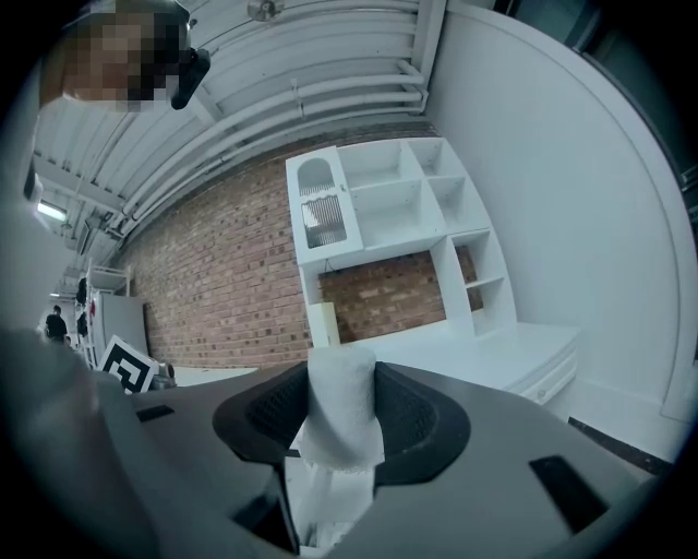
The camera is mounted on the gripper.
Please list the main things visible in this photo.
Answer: Gripper, white cylindrical item, shelving unit, brick-patterned wall, ceiling pipes, patterned marker, person
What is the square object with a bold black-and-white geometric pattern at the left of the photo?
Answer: It appears to be a printed visual marker.
Determine whether the roll seen at 341,409 or the surface at 205,263 is closer to the camera.
Answer: the roll seen at 341,409
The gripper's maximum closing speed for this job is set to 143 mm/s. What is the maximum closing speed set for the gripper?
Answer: 143 mm/s
Give me the depth of the surface at 397,287. No need to be exact.
Answer: 0.97m
distance from the surface at 296,263 to the roll seen at 341,409? No need to be exact.
Answer: 1.02m
What's the distance to the surface at 296,263 from the camera position? No need to be exact.
Answer: 1.03m
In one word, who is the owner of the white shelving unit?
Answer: Unknown
